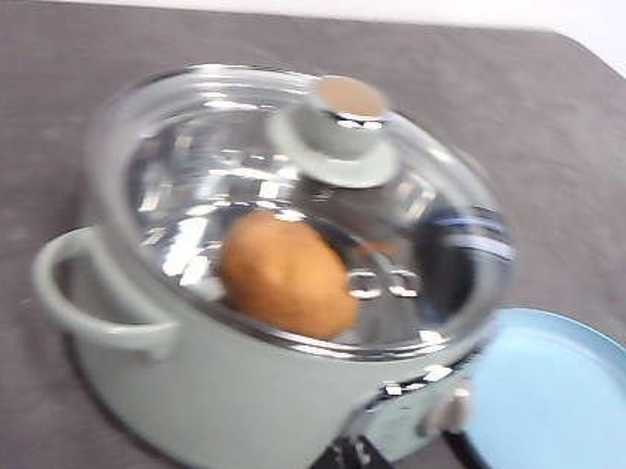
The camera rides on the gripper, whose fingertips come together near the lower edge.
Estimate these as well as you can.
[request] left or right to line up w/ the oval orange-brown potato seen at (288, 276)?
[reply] left
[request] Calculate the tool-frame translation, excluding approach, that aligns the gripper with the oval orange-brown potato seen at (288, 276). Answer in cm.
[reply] left 3.5, down 3.7
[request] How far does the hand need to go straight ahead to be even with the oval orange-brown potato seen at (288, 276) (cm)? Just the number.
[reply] 24.9
